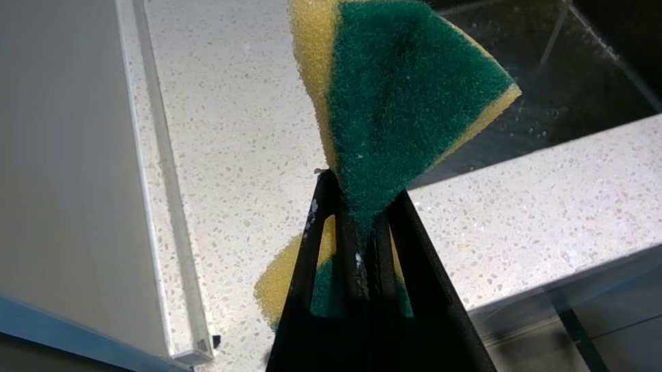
Input: How much distance separates the camera from point <238, 267>?
[A] 3 inches [B] 6 inches [C] 13 inches
Output: C
Input: How much distance separates the camera from point <230, 10>?
[A] 9 inches [B] 18 inches [C] 2 inches [D] 4 inches
Output: B
Input: How much distance separates the camera from point <527, 336>?
[A] 42 inches [B] 67 inches
Output: A
Input: How much distance separates the camera from point <119, 180>?
[A] 10 inches [B] 5 inches [C] 7 inches
Output: A
Input: How much distance separates the camera from point <659, 98>?
[A] 8 inches [B] 5 inches [C] 26 inches [D] 15 inches
Output: C
Input: How much distance separates the camera from point <150, 127>?
[A] 13 inches [B] 42 inches [C] 76 inches [D] 24 inches
Output: A
Input: depth of point <138, 199>
[A] 6 inches [B] 4 inches [C] 11 inches [D] 2 inches
Output: C
